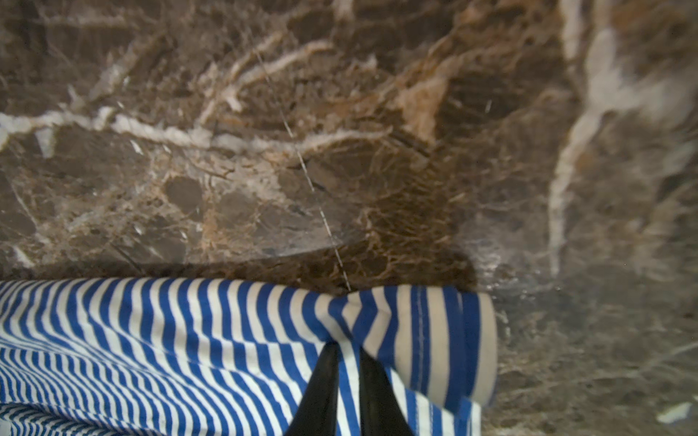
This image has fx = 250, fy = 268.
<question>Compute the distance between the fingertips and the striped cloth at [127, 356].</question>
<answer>12.1 cm</answer>
